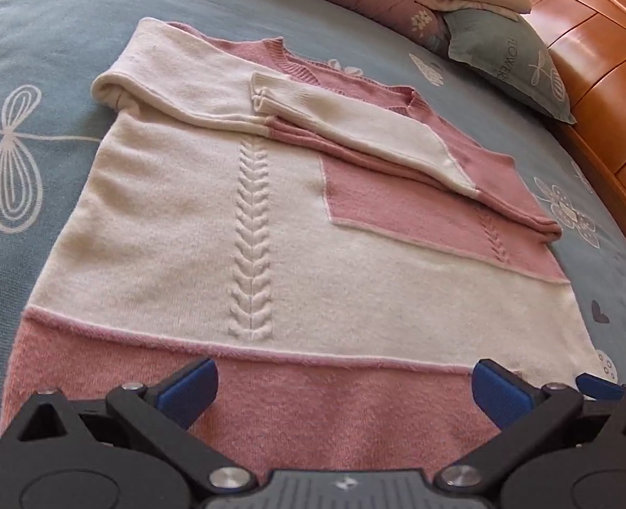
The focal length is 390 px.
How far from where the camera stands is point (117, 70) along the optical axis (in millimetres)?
228

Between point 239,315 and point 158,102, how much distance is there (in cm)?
16.3

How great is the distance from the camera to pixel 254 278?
0.202 metres

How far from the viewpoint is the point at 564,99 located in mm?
870

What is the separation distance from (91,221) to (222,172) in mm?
92

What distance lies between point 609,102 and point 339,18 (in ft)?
2.487

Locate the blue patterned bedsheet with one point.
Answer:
(7, 71)

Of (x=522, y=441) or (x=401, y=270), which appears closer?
(x=522, y=441)

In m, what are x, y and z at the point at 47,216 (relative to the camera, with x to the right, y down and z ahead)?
(-0.138, -0.021, 0.170)

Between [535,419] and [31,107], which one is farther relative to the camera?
[31,107]

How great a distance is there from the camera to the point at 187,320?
0.170 m

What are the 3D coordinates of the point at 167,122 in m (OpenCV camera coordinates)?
(-0.102, -0.091, 0.250)

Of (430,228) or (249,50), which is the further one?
(249,50)

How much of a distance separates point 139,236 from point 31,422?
12.7cm

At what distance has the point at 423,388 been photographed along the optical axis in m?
0.199

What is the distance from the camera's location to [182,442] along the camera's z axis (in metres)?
0.071

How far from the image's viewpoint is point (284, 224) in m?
0.235

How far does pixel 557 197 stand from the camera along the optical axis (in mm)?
580
